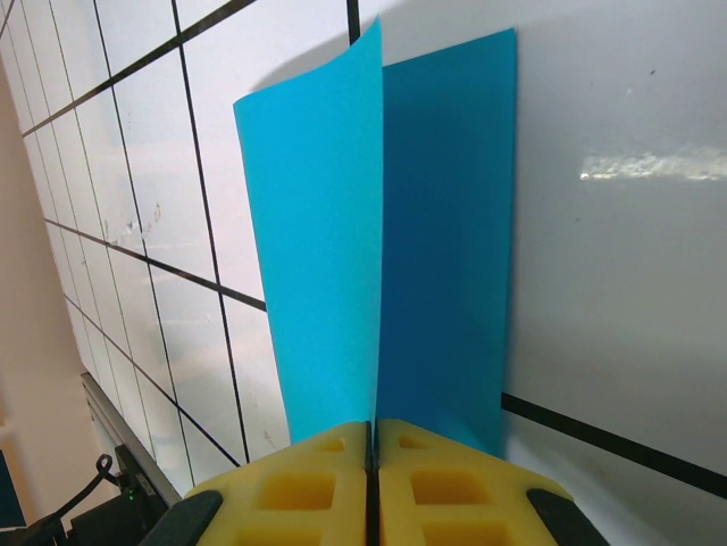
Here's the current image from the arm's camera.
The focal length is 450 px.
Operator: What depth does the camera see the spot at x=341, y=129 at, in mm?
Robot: Roughly 106mm
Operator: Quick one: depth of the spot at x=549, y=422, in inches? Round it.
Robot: Roughly 4in
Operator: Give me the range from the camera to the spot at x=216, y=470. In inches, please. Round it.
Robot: Roughly 11in
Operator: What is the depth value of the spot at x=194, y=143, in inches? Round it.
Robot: Roughly 7in
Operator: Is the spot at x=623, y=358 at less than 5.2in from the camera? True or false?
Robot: True
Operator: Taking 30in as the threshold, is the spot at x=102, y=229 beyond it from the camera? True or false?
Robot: False
